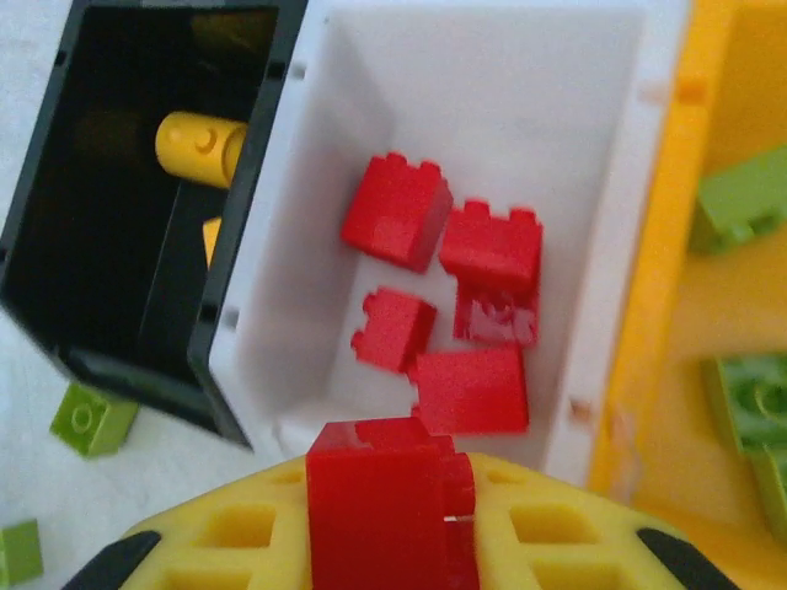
(1) What's the straight-line gap from fingertip to the red lego @ (387, 510)? Use a full sentence.
Solution: The distance separating the red lego @ (387, 510) from the fingertips is 0.031 m.
